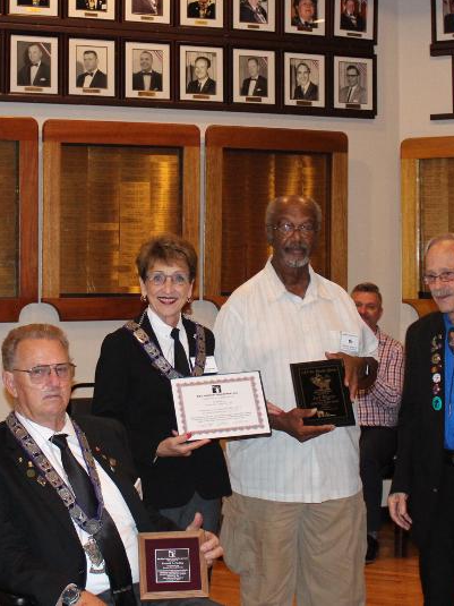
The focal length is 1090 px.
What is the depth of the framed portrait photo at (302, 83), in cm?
656.2
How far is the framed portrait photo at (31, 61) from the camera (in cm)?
601.2
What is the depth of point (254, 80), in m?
6.449
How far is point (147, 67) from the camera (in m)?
6.219
